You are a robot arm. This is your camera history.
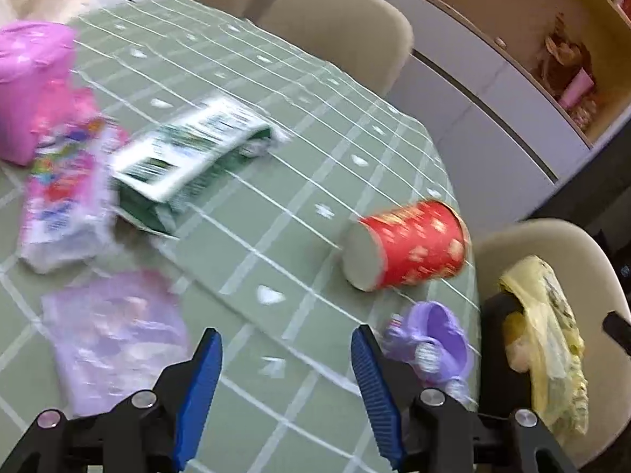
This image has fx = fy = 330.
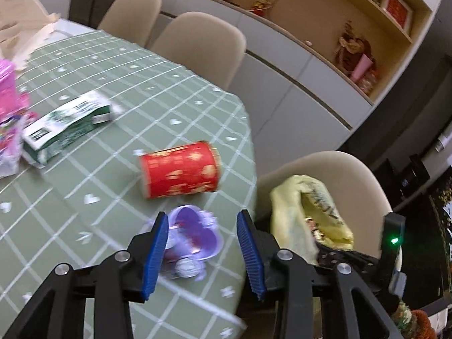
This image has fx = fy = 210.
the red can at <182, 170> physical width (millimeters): 57
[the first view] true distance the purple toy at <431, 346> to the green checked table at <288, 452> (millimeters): 104
